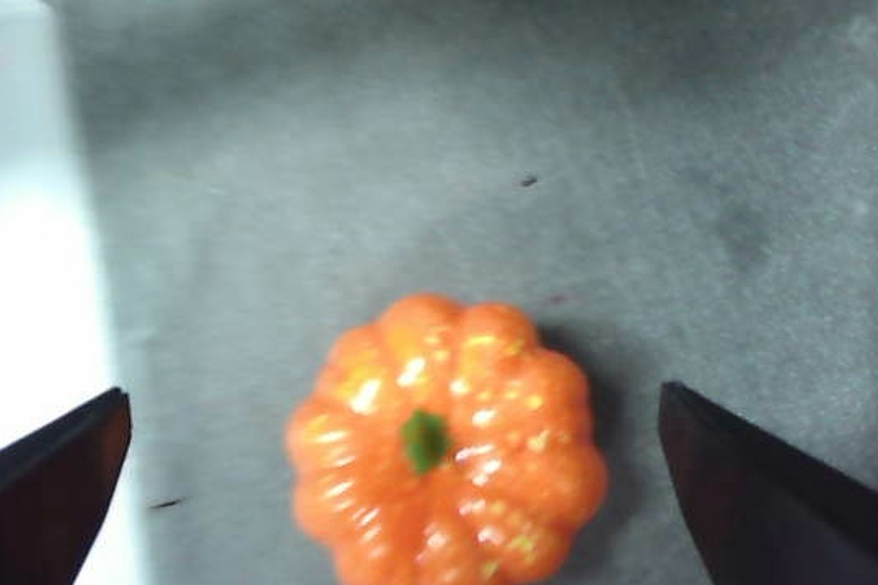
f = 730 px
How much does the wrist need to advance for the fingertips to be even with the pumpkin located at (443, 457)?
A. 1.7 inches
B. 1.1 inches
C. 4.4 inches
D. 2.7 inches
A
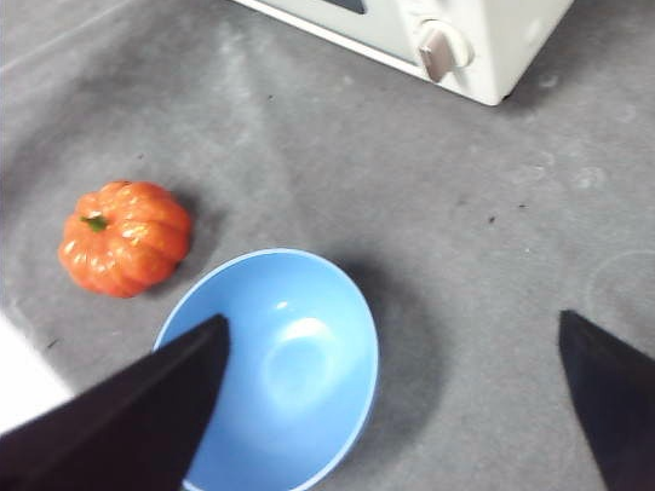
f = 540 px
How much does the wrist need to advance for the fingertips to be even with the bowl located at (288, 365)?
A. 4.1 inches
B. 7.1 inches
B
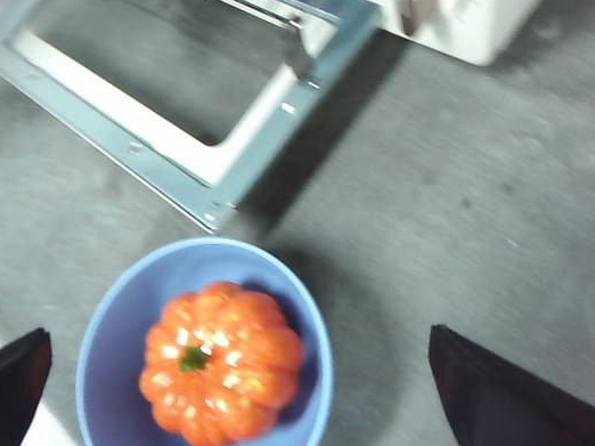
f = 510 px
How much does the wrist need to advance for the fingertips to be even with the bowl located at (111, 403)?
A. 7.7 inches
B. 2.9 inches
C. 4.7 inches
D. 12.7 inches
C
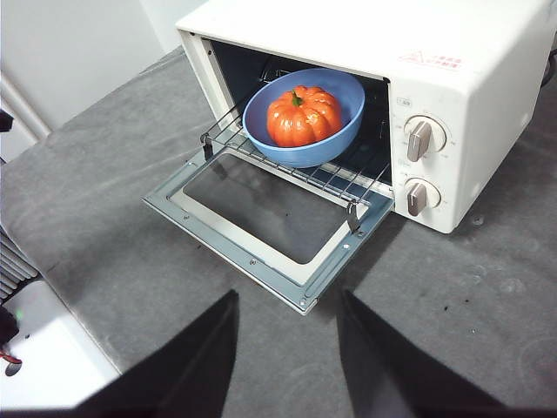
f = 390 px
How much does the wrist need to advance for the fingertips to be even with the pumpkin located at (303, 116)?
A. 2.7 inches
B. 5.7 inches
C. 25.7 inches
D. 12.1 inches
D
